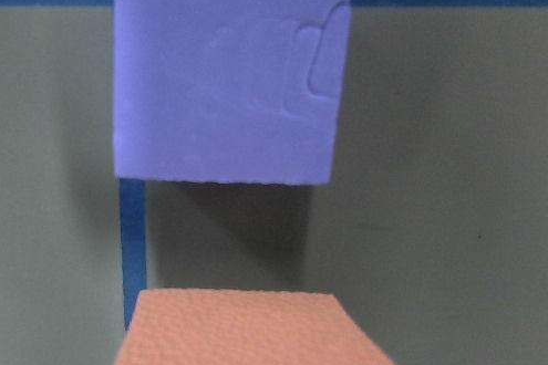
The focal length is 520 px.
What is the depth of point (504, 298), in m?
0.21
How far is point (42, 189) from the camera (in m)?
0.20
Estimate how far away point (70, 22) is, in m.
0.19
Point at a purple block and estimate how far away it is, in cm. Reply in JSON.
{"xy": [229, 63], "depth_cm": 13.2}
